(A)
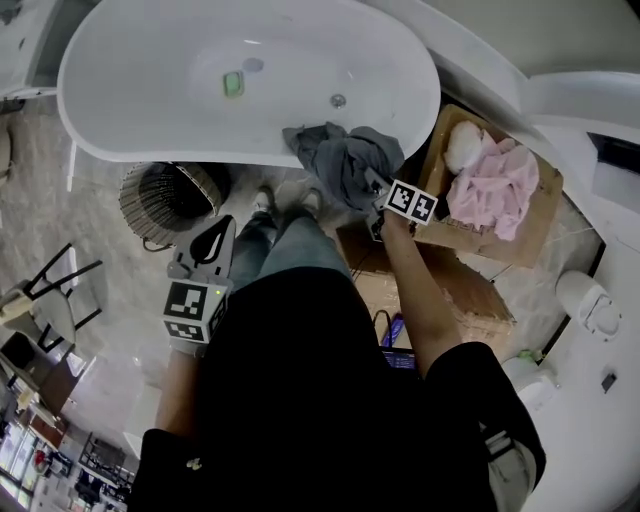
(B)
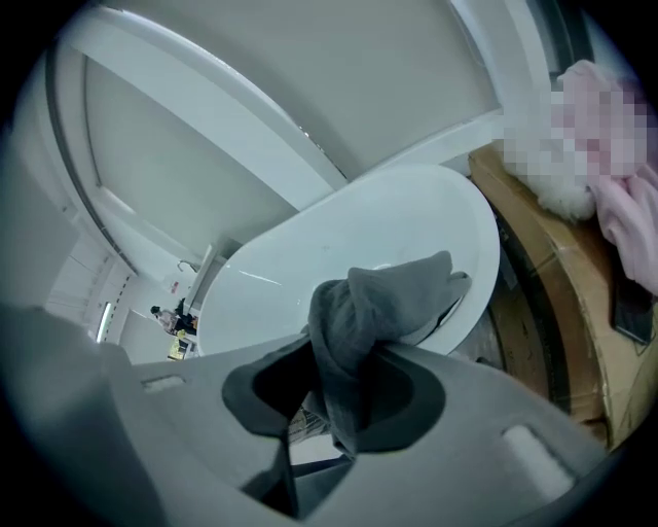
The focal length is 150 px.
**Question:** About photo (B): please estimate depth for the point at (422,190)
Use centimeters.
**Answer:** 40.4 centimeters

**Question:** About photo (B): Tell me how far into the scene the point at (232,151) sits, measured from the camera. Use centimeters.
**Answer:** 49.7 centimeters

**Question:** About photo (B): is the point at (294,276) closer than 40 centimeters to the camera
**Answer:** no

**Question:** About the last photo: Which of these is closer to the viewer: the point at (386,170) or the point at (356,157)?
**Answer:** the point at (386,170)

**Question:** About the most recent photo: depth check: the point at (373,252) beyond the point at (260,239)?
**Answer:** no

